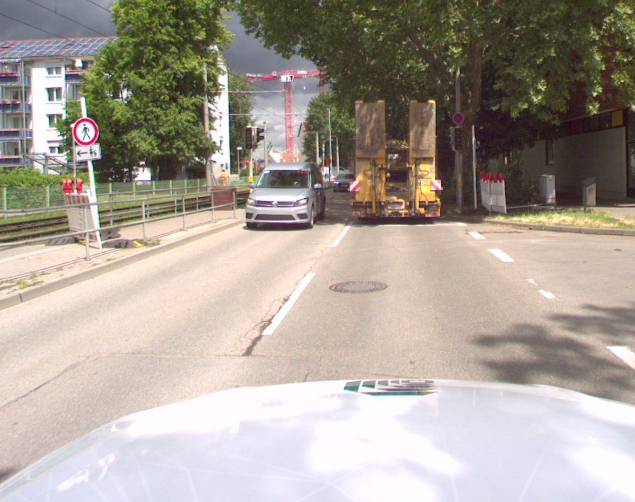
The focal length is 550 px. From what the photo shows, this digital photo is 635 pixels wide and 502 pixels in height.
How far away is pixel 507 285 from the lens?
7046mm

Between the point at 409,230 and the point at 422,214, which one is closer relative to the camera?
the point at 409,230

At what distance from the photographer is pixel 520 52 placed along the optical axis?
13.7 meters

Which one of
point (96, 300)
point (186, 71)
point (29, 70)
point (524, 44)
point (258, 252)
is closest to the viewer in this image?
point (96, 300)

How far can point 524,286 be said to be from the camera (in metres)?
6.95

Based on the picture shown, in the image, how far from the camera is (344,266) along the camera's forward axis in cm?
885

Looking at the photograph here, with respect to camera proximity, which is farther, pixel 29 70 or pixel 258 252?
pixel 29 70

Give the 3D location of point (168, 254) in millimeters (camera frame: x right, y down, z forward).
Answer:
(-2640, 16, 10542)

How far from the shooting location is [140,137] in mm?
38449

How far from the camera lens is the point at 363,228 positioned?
14.6 meters

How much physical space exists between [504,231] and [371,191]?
3.92m

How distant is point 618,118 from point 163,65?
30.5 metres

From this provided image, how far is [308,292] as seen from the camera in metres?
6.95

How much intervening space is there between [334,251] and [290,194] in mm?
4917

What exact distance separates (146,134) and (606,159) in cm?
2894

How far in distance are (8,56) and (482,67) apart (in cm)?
5372

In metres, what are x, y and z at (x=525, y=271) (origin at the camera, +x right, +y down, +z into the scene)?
(3.08, 0.30, 7.95)

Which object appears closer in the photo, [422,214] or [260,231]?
[260,231]

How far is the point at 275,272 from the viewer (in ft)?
28.2

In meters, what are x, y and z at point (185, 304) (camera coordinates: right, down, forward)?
(-1.45, 0.56, 6.63)

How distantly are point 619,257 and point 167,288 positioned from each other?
702 centimetres

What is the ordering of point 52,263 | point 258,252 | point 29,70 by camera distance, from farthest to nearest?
point 29,70, point 258,252, point 52,263

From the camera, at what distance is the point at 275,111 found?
40966mm
